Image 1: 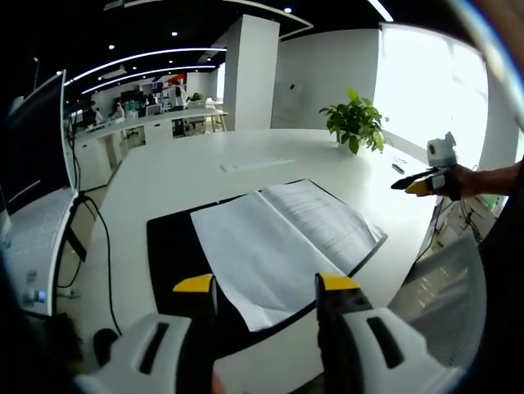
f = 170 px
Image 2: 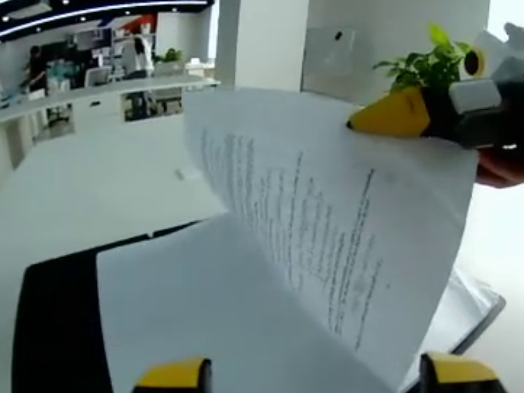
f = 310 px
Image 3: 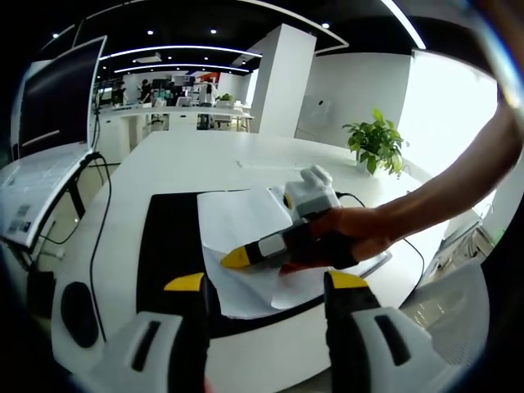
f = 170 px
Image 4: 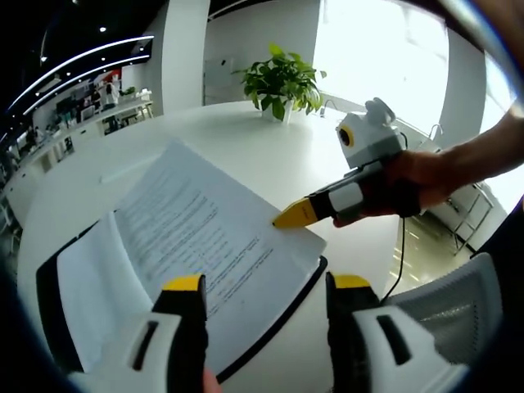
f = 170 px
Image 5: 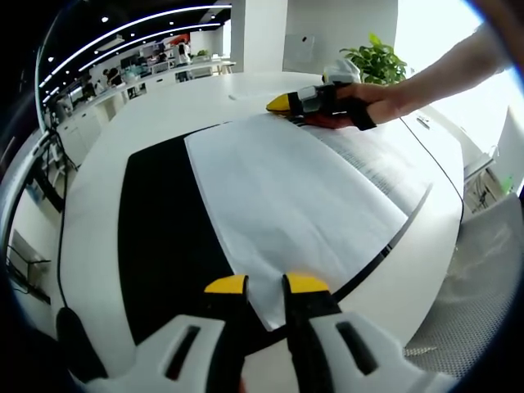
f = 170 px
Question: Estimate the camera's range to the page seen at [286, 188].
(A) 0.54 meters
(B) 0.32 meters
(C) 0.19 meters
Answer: (C)

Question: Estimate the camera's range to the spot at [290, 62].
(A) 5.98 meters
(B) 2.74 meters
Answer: (B)

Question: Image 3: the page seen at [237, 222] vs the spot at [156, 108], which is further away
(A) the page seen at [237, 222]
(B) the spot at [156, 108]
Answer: (B)

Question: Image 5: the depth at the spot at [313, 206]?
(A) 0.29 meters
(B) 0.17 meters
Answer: (B)

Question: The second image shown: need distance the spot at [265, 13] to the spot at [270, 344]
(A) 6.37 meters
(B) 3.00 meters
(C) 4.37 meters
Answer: (B)

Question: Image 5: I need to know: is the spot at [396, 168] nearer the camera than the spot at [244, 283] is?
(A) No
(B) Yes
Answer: (A)

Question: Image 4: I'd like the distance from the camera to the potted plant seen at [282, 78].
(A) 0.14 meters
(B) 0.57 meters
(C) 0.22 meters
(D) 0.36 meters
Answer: (B)

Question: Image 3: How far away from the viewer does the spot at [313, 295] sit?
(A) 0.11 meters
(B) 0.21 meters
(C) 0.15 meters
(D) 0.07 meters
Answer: (B)

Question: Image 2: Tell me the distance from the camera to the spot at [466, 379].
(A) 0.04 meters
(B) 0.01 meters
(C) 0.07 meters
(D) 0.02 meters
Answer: (C)

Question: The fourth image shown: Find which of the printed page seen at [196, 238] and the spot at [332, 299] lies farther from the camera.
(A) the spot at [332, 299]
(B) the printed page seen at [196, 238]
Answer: (B)

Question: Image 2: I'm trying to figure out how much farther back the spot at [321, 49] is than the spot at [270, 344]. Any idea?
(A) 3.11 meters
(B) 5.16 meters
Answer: (A)

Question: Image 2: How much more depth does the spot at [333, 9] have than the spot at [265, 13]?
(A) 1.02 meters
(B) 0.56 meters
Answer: (B)

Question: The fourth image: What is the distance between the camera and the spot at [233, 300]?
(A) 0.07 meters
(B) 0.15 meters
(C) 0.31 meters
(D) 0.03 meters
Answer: (B)

